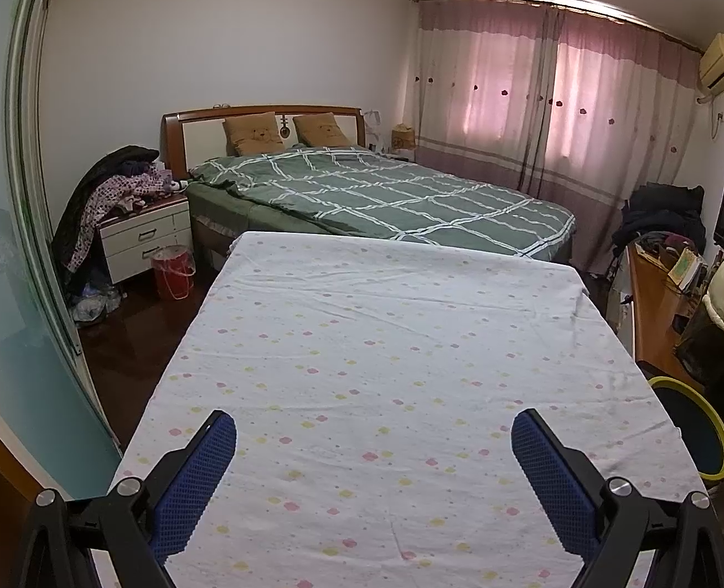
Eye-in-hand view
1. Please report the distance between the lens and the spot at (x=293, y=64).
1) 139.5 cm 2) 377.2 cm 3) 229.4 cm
3) 229.4 cm
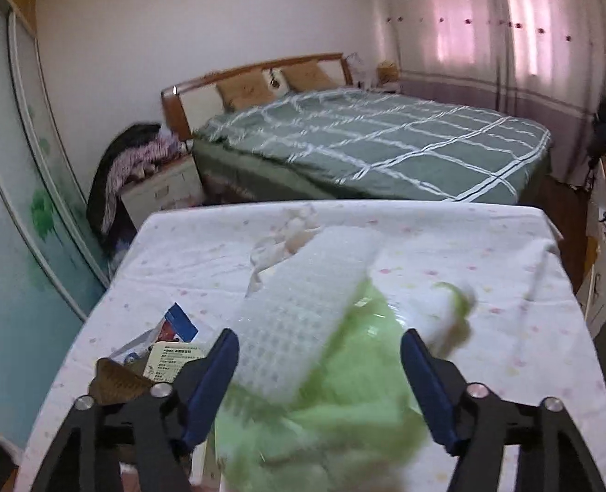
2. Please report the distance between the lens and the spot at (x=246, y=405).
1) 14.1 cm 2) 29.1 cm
1) 14.1 cm
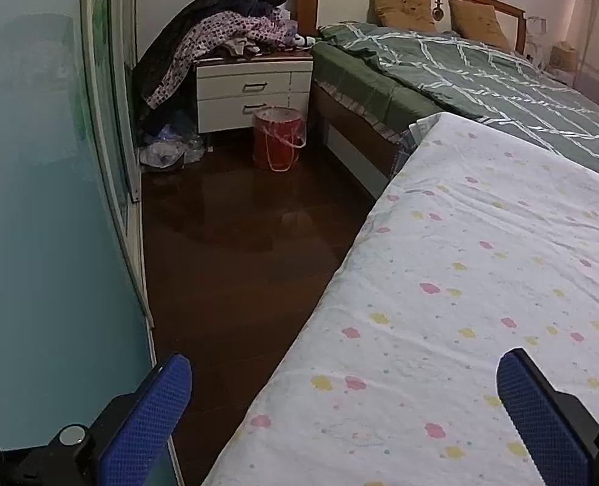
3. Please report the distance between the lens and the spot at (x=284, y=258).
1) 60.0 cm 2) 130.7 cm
2) 130.7 cm
